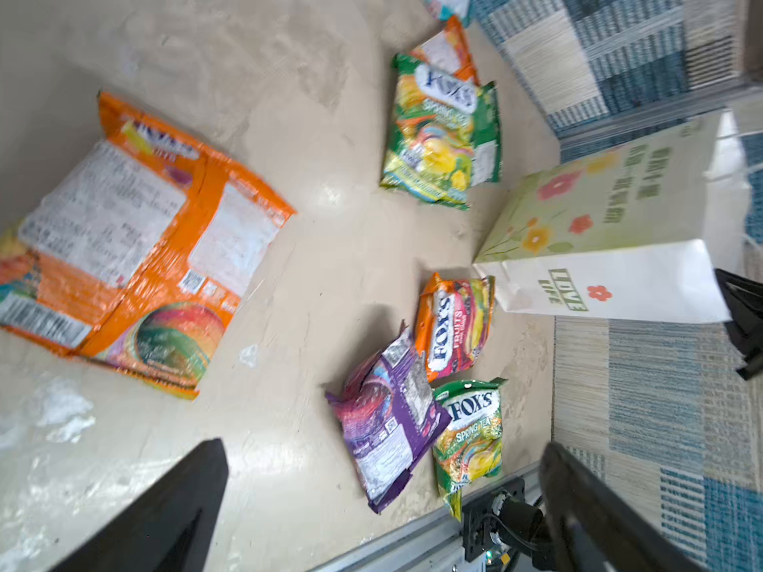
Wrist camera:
How far must you still advance to be level with the purple snack packet at pixel column 394, row 421? Still 17 centimeters.
What is the current distance between the fingertips and the orange packet at pixel column 116, row 276? About 17 centimeters straight-line.
Work out how far left or right the purple snack packet at pixel column 394, row 421 is from the claw. Close to 1 centimeter to the right.
